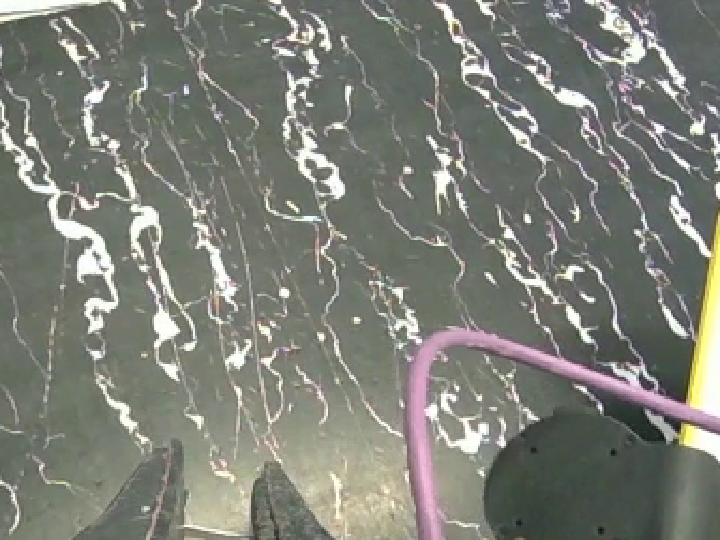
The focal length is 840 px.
camera to the surface at column 382, row 39 distance pls
A) 207.6 cm B) 66.1 cm C) 117.2 cm D) 367.9 cm
Answer: B
Which is nearer to the camera, would you say: the surface at column 463, row 266 or the surface at column 710, row 500?
A) the surface at column 710, row 500 B) the surface at column 463, row 266
Answer: A
Report the depth value at the surface at column 348, row 76.
A) 63.6 cm B) 40.2 cm C) 100.4 cm D) 25.5 cm
Answer: A
Please tell me the depth of the surface at column 48, row 301 as seen from the camera.
A) 23.8 cm B) 48.9 cm C) 100.3 cm D) 205.7 cm
Answer: B
The surface at column 463, row 266 from the surface at column 348, row 76, distance?
A) 43.3 cm B) 10.3 cm C) 16.7 cm D) 26.9 cm
Answer: C
